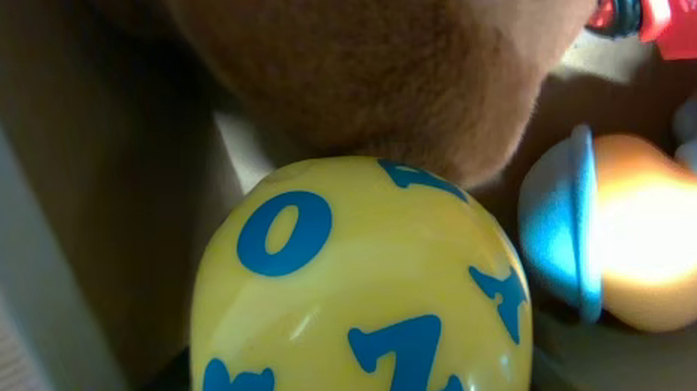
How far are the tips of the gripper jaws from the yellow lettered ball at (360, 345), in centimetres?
about 4 centimetres

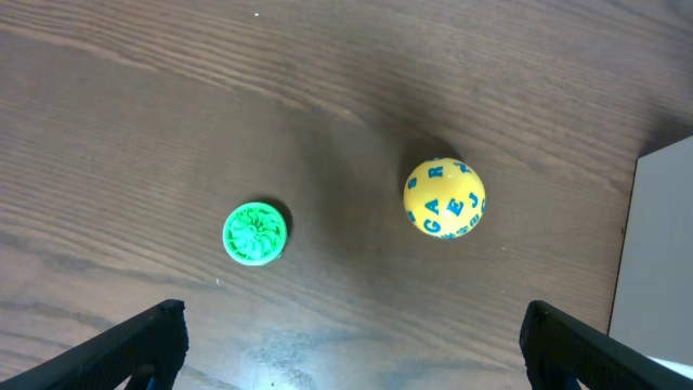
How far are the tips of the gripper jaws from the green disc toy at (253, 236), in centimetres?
about 21 centimetres

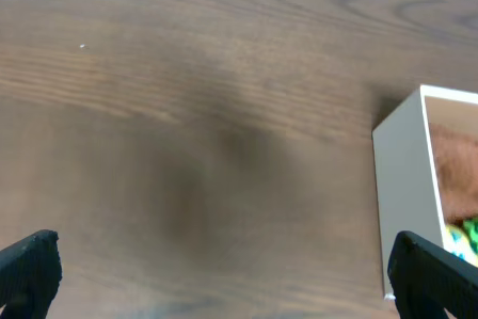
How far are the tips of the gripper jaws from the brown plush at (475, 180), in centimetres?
about 32 centimetres

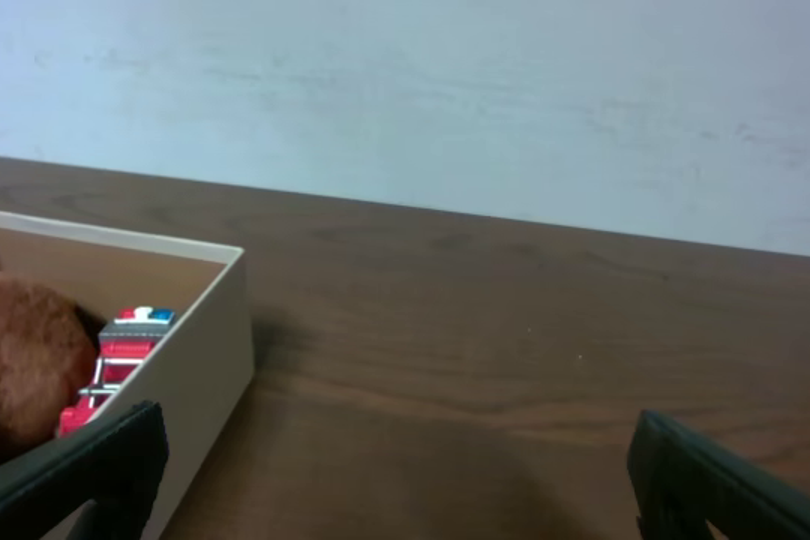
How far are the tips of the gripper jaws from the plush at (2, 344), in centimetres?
about 25 centimetres

